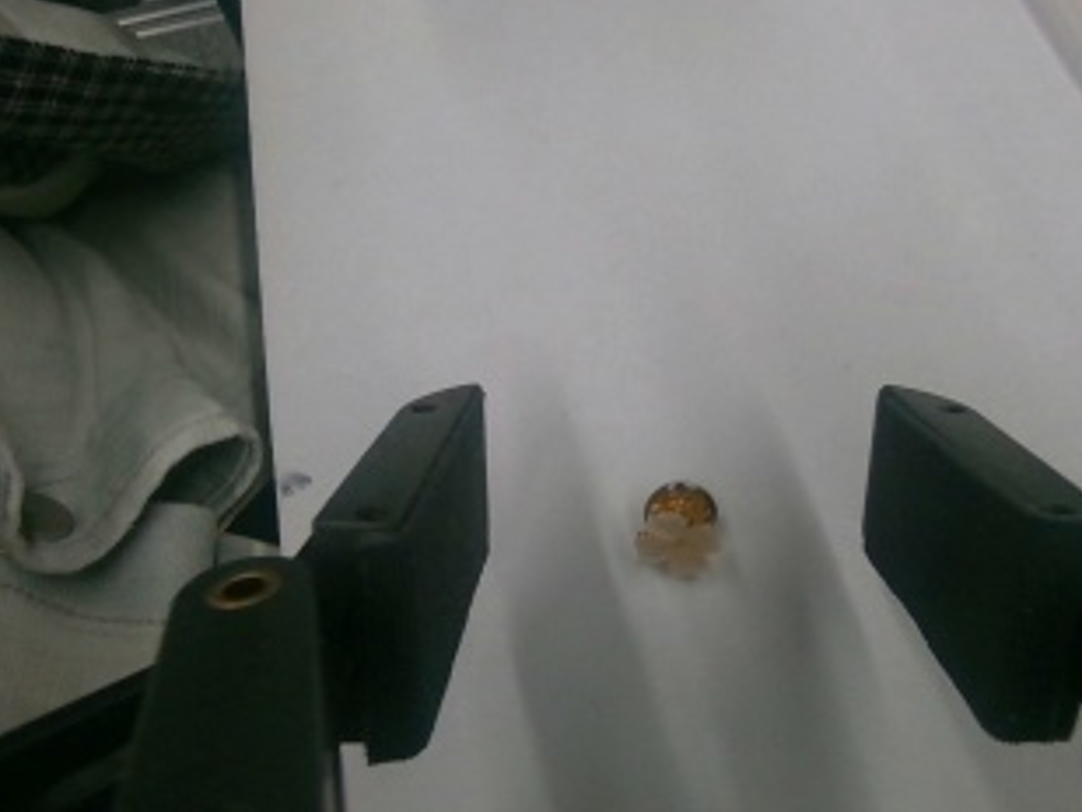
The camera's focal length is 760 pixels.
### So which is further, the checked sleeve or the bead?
checked sleeve

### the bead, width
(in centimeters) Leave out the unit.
1.2

